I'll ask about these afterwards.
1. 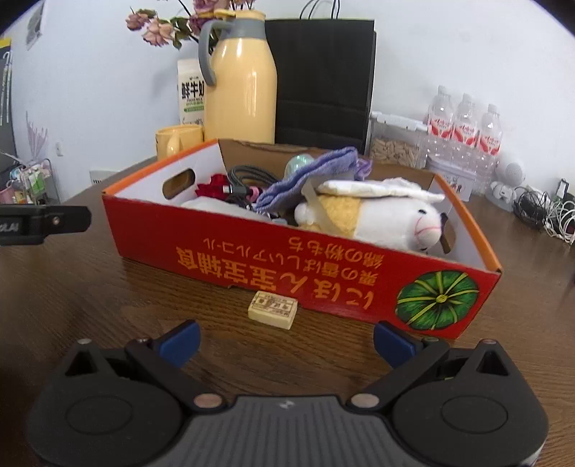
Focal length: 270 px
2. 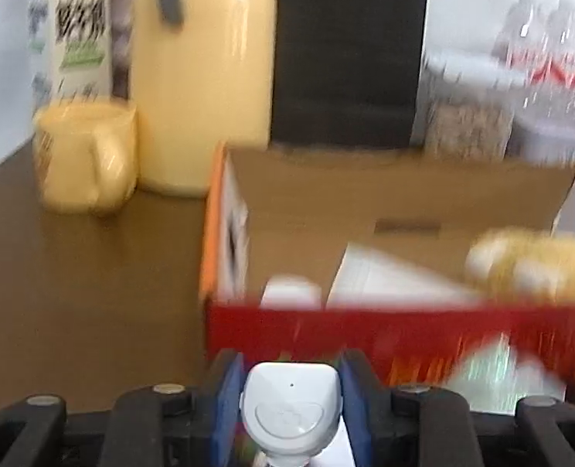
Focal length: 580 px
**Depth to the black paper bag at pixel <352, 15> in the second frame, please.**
Its depth is about 0.608 meters.

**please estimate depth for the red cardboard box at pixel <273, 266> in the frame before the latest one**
The depth is 0.183 meters.

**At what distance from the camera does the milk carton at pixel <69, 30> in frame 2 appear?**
Roughly 0.547 meters.

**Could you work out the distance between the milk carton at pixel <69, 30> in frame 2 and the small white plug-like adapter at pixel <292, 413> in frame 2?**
Looks like 0.542 meters.

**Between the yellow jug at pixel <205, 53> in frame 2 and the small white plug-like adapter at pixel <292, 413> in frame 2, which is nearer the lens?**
The small white plug-like adapter is the nearer one.

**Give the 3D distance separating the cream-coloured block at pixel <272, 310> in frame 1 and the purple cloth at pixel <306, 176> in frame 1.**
Somewhere around 0.101 meters.

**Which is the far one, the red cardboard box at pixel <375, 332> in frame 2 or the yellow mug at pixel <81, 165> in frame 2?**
I think the yellow mug.

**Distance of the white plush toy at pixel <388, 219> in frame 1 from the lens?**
The white plush toy at pixel <388, 219> in frame 1 sits about 0.184 meters away.

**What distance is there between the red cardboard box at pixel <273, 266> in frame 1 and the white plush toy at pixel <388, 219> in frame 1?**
Just about 0.090 meters.

